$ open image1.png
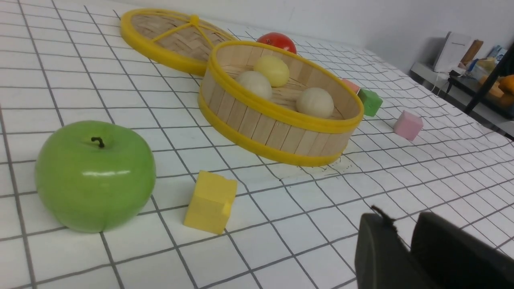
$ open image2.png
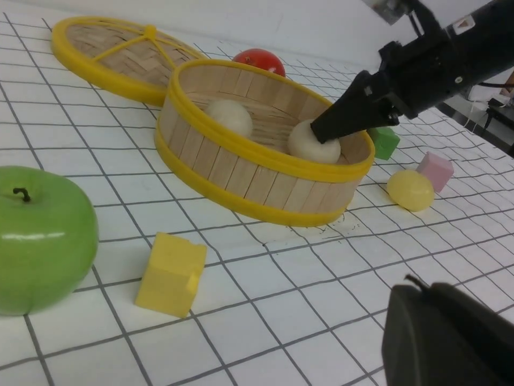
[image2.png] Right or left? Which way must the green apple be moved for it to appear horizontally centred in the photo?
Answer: right
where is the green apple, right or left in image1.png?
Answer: left
